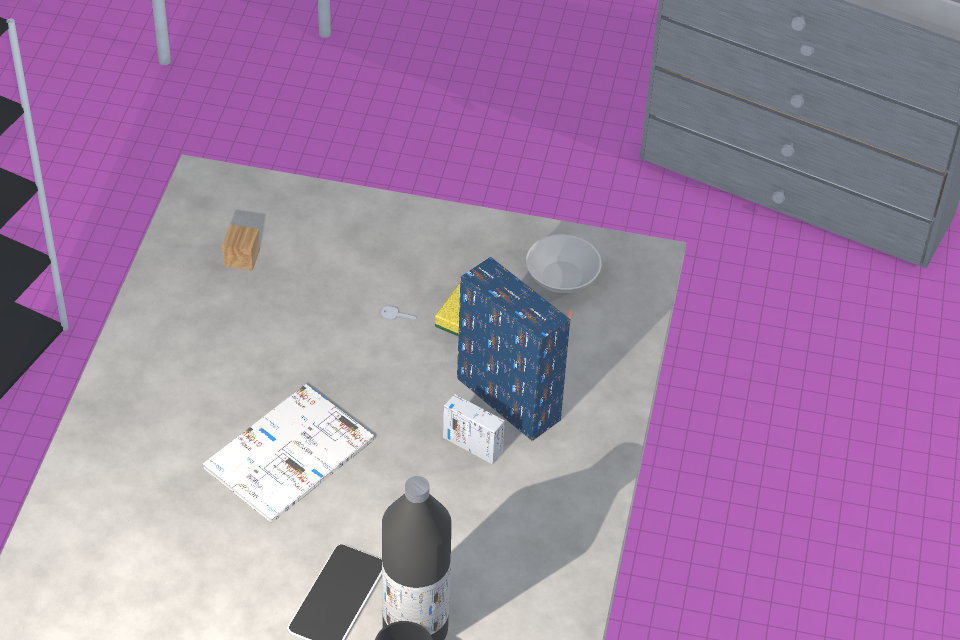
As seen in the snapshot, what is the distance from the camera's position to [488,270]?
9.553 feet

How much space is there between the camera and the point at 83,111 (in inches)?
183.87

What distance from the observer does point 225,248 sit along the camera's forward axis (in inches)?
125.03

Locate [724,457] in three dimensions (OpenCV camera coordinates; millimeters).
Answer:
(479, 269, 4067)

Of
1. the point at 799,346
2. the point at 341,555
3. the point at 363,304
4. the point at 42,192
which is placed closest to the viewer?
the point at 341,555

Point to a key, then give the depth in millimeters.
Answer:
(394, 313), 3147 millimeters

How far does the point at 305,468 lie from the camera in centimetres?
293.6

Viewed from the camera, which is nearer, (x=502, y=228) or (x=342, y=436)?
(x=342, y=436)

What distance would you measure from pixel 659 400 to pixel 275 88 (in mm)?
1224

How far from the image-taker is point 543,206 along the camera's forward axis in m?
4.514

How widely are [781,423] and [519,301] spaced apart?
138.7 cm

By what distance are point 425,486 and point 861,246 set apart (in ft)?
7.031

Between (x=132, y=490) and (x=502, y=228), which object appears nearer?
(x=132, y=490)

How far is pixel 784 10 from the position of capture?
3.999 meters

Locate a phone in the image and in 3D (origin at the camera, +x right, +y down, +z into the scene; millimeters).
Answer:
(337, 595), at (-192, 371, 2797)

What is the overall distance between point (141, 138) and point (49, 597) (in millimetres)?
1993

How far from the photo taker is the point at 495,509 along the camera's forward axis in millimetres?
2911

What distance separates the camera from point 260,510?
288.5cm

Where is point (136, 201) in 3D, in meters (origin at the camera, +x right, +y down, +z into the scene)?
(-0.743, -0.256, 4.486)
